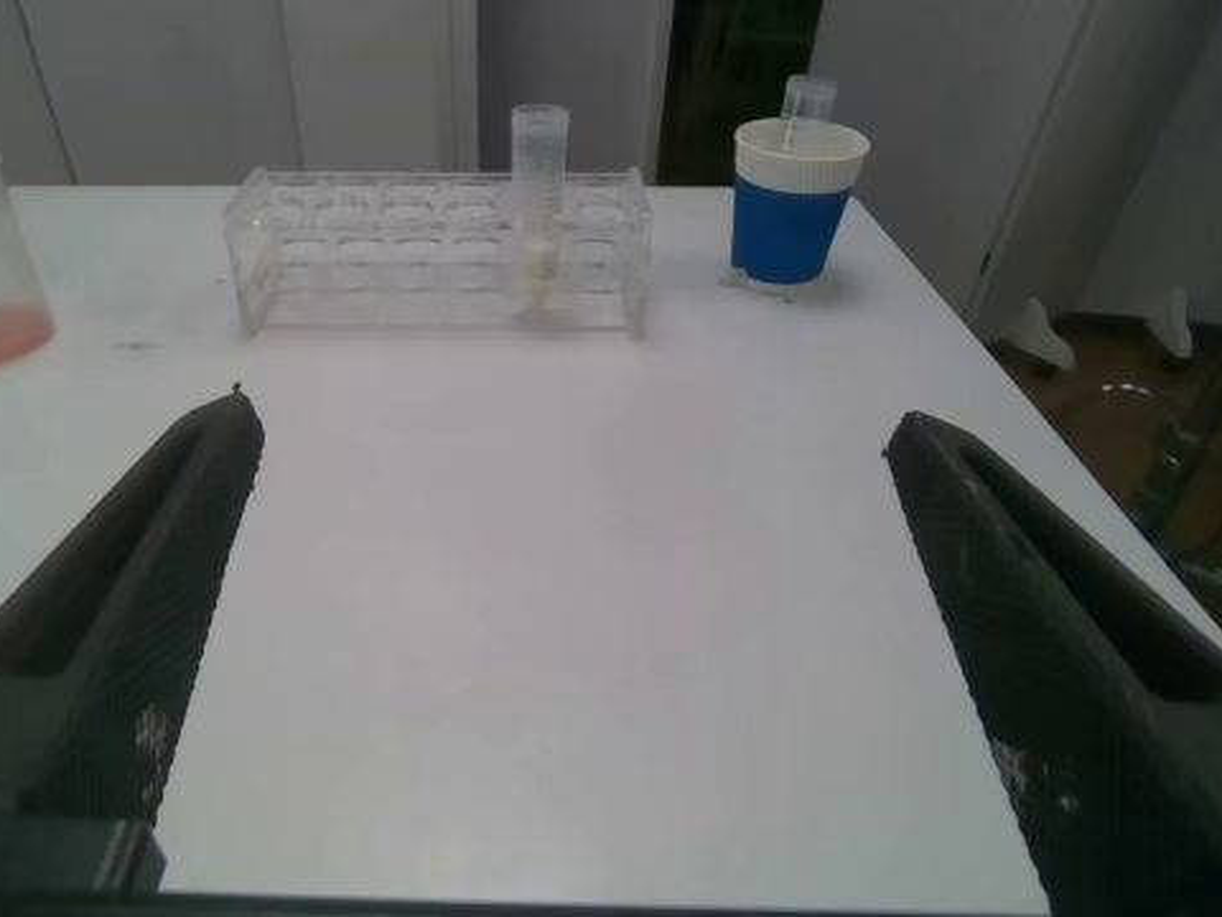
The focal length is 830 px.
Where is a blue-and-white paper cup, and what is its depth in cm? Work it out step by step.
Location: (798, 182)
Endpoints: (796, 282), (803, 122)
Size in pixels = √((803 - 796)² + (282 - 122)²) = 160 px
Real size ≈ 9.6 cm
Depth = focal length · real size / size in pixels = 830 · 9.6 / 160 = 49.8 cm
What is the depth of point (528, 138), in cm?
44.6
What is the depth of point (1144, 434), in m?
1.518
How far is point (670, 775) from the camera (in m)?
0.269
